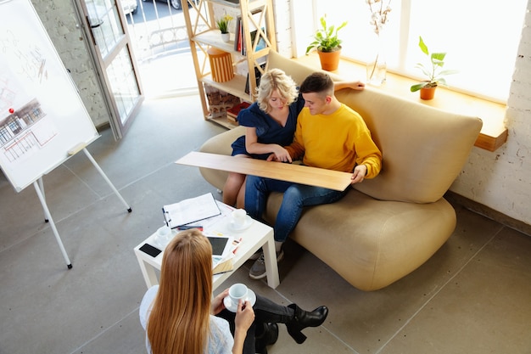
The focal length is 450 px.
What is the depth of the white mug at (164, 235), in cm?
226.8
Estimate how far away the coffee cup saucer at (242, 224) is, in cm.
230.7
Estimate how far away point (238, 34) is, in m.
3.490
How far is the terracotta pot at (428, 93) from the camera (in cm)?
280.5
